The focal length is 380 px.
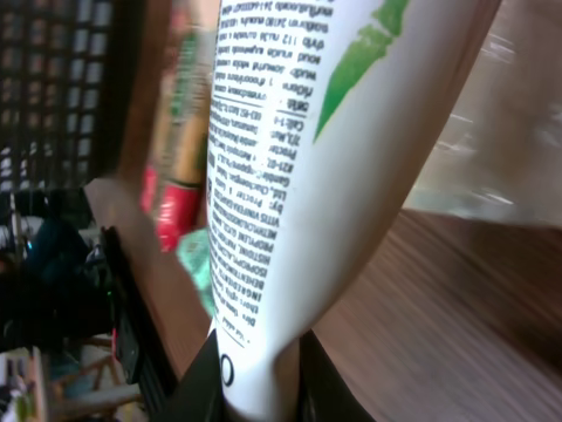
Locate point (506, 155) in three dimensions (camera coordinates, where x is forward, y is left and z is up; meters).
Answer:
(0.146, -0.084, 0.021)

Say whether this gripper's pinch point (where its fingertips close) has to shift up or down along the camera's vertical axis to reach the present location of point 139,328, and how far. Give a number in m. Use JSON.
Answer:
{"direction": "down", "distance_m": 0.104}

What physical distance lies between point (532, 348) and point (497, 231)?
0.045 m

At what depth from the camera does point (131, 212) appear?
0.514 m

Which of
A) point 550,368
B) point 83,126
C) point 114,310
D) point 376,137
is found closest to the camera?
point 376,137

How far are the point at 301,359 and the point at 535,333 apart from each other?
0.115 meters

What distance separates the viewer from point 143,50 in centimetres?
48.1

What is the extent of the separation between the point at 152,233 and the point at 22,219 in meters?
2.218

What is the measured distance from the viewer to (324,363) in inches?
2.90

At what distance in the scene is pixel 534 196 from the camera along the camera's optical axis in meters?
0.145

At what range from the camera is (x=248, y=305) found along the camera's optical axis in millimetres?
64

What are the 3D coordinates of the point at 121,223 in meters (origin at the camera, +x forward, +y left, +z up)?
(0.552, 0.238, -0.018)

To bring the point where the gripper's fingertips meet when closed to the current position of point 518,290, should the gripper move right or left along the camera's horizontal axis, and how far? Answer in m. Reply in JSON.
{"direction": "right", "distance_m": 0.096}

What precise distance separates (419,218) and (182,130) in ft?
0.714

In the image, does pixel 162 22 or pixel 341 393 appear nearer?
pixel 341 393

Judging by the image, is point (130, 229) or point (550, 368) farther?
point (130, 229)

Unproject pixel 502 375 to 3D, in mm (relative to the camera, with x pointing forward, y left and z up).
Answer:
(153, -87, -65)

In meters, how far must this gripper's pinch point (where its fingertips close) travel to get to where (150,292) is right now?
0.394

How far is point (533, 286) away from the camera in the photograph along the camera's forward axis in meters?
0.146

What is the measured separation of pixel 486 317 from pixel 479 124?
7.7 cm

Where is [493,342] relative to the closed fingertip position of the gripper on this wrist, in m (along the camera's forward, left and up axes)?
(0.061, -0.090, -0.018)

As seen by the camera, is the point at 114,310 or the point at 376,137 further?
the point at 114,310

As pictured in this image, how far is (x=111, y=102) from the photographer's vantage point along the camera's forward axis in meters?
0.523

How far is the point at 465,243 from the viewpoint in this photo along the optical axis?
0.541ft

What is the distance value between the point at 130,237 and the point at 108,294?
0.084 metres

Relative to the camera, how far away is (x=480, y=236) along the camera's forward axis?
161 millimetres

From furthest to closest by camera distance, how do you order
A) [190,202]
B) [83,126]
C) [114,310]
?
[83,126]
[114,310]
[190,202]
